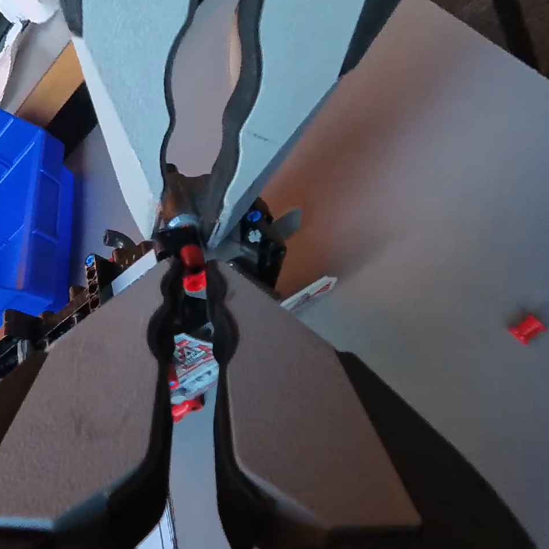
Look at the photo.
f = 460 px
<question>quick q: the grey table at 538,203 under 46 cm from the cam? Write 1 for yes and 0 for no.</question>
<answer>1</answer>
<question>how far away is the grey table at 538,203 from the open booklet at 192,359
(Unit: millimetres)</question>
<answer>Straight line: 137 mm.</answer>
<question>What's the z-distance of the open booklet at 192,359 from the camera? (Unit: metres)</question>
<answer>Approximately 0.169 m.</answer>
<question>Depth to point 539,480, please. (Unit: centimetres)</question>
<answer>About 15.0 cm.</answer>
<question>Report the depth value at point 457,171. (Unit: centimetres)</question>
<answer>Estimated at 21.3 cm.</answer>
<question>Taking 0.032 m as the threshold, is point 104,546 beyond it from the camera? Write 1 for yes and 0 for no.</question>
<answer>1</answer>
